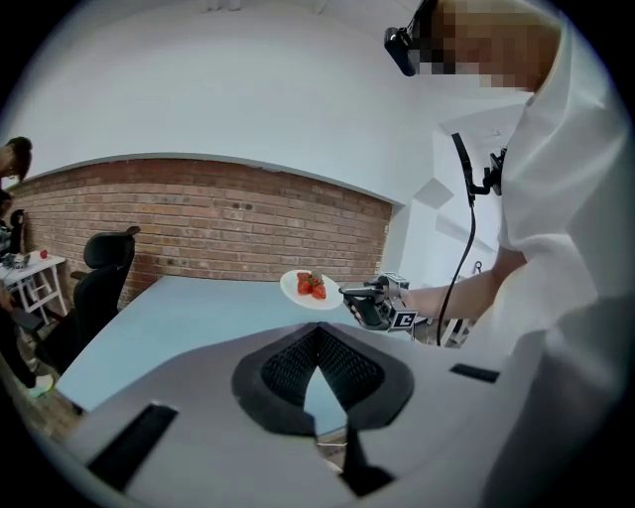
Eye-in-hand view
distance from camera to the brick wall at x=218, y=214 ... 71.2 cm
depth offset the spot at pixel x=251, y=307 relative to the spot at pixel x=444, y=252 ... -81.2 cm
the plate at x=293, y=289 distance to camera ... 31.8 cm
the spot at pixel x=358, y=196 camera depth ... 99.0 cm
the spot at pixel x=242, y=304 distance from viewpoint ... 61.7 cm
